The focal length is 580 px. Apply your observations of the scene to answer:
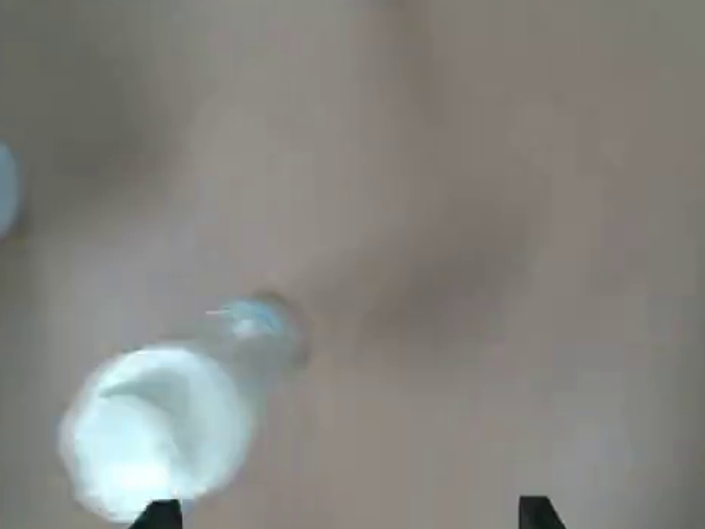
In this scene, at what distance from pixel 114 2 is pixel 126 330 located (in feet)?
0.782

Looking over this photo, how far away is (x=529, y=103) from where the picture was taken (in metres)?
0.433

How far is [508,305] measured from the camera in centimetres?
44.0

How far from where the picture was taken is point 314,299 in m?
0.442

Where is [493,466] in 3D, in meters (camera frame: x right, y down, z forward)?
(0.113, 0.161, 0.446)

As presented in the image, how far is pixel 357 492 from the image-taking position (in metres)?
0.448

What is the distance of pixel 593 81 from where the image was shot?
432 millimetres

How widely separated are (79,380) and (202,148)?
19.9cm

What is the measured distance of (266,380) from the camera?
0.371 m

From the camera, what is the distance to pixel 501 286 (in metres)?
0.439

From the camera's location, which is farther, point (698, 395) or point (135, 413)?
point (698, 395)

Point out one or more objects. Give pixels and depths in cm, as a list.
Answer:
- cap [148,447]: 24.3 cm

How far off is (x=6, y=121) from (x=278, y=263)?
0.220m

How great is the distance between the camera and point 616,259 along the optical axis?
438 mm

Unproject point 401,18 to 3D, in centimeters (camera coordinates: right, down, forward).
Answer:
(3.6, -18.0, 43.2)

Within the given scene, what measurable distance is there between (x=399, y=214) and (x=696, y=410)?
287 mm

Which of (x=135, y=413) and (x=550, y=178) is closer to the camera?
(x=135, y=413)
